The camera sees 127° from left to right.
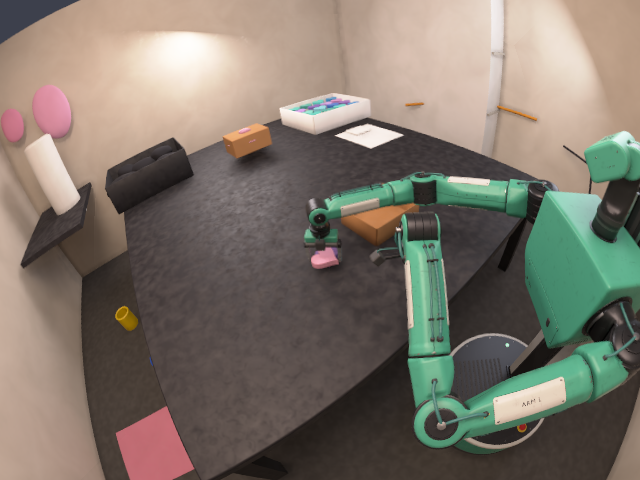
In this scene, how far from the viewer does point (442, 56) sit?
202.7 cm

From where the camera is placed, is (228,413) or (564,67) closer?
(228,413)

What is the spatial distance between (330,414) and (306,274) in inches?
31.15

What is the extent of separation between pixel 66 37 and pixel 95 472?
3098 mm

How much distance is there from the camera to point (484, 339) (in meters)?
1.175

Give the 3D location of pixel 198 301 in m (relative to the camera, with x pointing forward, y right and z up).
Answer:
(1.004, -0.459, -0.232)

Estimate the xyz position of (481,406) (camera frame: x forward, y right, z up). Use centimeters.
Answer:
(36.2, 26.3, -27.1)

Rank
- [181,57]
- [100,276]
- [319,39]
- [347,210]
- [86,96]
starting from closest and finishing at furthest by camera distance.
[347,210], [86,96], [181,57], [100,276], [319,39]

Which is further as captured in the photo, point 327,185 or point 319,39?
point 319,39

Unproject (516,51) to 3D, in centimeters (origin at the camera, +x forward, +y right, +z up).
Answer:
(165.8, 166.1, 159.4)

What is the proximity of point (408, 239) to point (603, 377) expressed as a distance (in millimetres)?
469

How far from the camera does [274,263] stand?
1.113 m

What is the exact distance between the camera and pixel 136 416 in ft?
4.150

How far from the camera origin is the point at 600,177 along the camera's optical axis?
13.28 inches

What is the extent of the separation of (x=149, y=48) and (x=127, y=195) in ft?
4.504

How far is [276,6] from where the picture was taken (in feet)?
7.281

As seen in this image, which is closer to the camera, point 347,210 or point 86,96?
point 347,210

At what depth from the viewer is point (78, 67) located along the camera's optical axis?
1470 millimetres

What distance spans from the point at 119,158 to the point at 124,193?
0.842 m

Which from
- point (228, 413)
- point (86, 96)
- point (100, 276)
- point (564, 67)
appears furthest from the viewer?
point (100, 276)

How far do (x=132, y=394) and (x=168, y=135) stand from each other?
7.189 ft

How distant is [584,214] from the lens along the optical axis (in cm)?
46.6

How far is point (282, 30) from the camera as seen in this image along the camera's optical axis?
2.410 m
